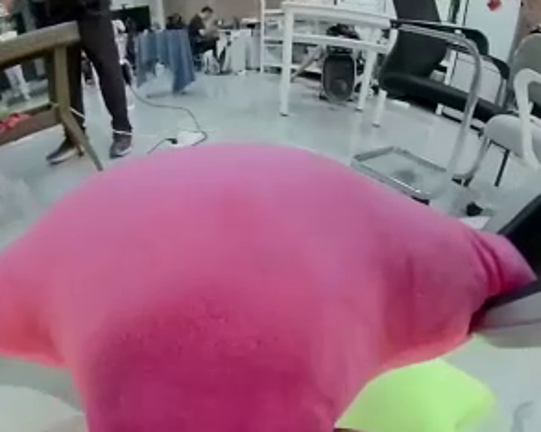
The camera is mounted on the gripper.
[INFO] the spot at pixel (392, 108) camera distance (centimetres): 300.2
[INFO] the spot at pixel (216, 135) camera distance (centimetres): 171.1
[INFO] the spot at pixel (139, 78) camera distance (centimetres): 287.2
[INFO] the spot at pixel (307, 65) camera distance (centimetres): 410.6
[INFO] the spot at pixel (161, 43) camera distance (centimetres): 265.7
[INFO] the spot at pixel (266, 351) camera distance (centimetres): 5.6
